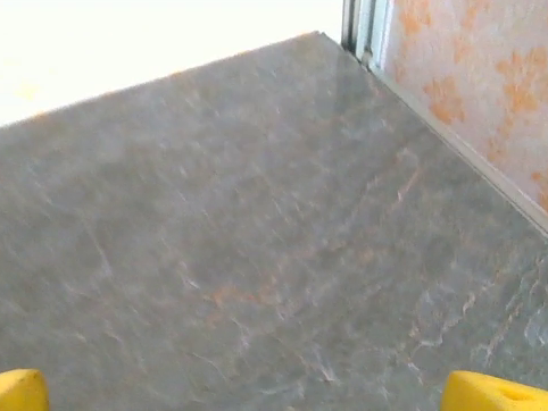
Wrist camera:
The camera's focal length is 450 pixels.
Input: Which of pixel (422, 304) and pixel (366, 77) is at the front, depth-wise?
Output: Pixel (422, 304)
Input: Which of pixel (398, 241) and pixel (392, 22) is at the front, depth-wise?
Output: Pixel (398, 241)
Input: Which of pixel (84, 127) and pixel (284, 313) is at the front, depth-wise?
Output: Pixel (284, 313)
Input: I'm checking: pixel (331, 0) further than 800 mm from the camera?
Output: No
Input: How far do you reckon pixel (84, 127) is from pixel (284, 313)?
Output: Approximately 264 mm
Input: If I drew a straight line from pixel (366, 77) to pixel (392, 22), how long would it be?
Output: Approximately 89 mm
